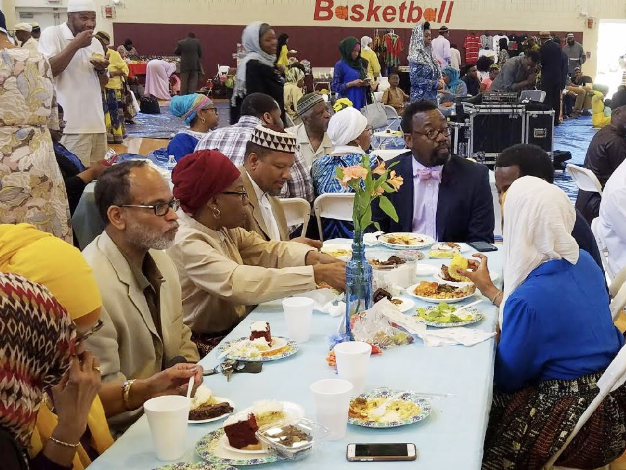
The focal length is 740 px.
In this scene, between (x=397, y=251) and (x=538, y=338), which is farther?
(x=397, y=251)

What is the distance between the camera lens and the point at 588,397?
234 cm

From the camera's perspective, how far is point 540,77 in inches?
523

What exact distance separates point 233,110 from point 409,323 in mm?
5064

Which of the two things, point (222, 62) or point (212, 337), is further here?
point (222, 62)

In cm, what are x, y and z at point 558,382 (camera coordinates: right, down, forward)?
(80, 48, 237)

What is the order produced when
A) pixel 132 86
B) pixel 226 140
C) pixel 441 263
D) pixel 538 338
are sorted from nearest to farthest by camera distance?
pixel 538 338 < pixel 441 263 < pixel 226 140 < pixel 132 86

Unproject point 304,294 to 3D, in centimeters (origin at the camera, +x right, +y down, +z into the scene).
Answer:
(-3, 23, 286)

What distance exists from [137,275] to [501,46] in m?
17.0

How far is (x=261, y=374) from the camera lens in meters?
2.17

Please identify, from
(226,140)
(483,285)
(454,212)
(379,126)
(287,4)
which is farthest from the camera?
(287,4)

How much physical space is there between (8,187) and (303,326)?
206 centimetres

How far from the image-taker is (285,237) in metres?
3.94

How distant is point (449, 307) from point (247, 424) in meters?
1.21

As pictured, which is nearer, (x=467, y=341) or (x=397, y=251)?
(x=467, y=341)

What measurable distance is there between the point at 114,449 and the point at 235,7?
2038 centimetres

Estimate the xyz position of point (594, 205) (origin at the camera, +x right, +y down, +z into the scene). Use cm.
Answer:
(199, -21, 512)

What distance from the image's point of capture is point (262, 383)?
2.10 m

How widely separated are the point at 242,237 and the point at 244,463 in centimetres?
174

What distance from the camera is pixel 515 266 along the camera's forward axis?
2447 mm

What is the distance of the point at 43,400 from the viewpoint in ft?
5.79

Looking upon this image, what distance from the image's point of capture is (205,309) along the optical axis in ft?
9.69

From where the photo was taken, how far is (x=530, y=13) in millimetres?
21376
